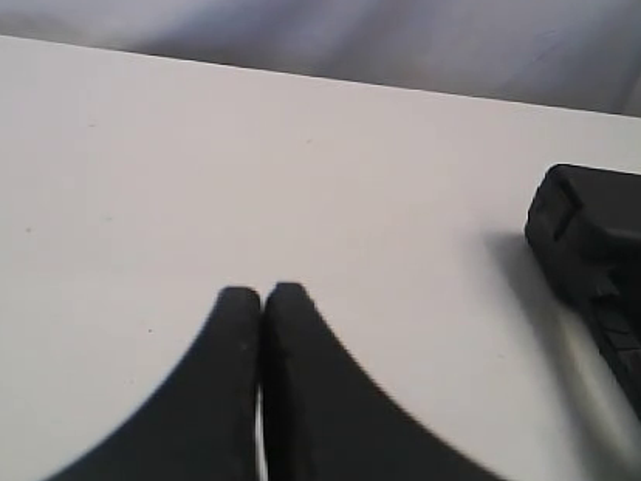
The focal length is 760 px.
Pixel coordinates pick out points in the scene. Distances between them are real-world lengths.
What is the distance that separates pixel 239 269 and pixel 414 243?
0.12 metres

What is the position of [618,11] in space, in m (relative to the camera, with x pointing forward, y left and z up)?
(0.855, -0.327, 0.253)

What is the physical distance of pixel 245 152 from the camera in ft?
1.81

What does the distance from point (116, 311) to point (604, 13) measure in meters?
0.69

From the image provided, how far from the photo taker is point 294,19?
2.646ft

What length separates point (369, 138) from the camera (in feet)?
1.98

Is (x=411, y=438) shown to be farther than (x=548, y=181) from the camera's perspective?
No

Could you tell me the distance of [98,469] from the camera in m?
0.07

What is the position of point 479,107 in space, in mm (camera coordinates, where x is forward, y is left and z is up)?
(684, -141, 119)

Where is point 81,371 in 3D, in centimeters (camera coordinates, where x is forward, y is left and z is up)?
(36.0, 11.3, -6.2)

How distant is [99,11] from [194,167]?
0.35 metres

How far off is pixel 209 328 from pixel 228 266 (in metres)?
0.34

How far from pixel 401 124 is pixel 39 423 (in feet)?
1.30

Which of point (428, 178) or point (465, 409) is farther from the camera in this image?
point (428, 178)

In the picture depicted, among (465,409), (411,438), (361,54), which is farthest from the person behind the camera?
(361,54)

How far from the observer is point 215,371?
3.50 inches

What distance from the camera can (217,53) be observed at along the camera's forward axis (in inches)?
32.15

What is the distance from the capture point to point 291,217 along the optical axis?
1.622 ft

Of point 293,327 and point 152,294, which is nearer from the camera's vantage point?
point 293,327

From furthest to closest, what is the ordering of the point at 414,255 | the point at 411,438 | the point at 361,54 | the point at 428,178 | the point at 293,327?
the point at 361,54 → the point at 428,178 → the point at 414,255 → the point at 293,327 → the point at 411,438

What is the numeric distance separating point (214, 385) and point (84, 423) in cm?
27.6

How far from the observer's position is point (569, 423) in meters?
0.39

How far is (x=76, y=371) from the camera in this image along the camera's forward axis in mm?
359
